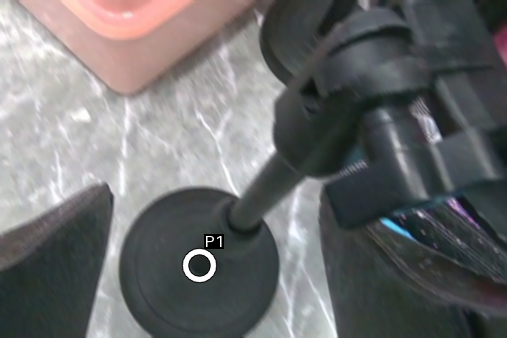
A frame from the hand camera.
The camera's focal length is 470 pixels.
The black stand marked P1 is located sixteen centimetres from the end effector's fingertips.
